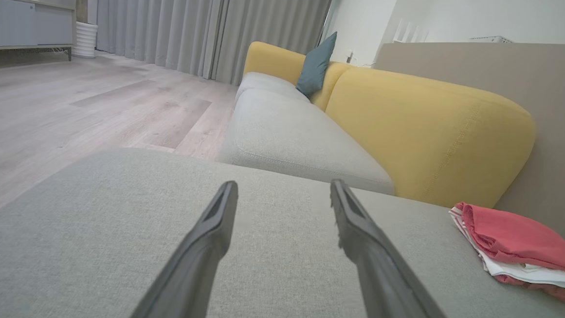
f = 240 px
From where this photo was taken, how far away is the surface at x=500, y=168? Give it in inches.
It's 26.8 inches away.

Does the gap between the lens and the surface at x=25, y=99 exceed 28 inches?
Yes.

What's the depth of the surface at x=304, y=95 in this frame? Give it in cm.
That's 198.2 centimetres.

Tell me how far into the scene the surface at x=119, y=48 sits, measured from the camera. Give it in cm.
I'd say 326.5 centimetres.

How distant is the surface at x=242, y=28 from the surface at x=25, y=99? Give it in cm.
My estimate is 270.1 centimetres.

